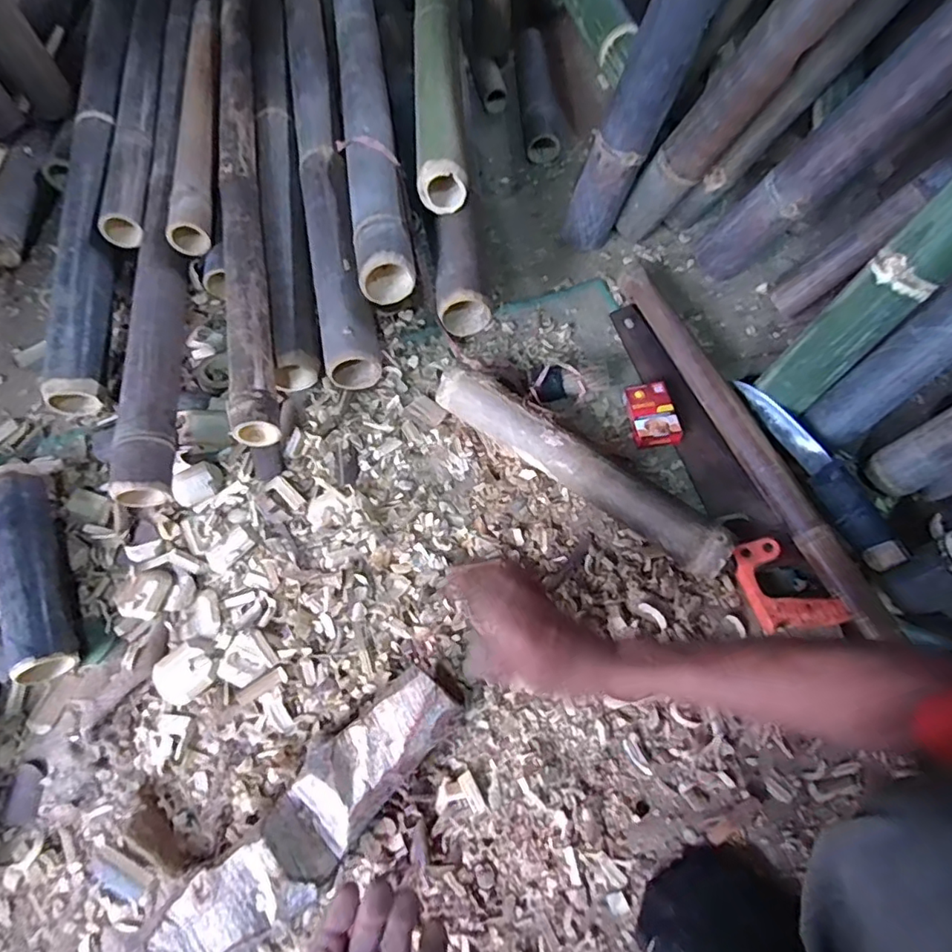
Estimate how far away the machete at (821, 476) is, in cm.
67.7
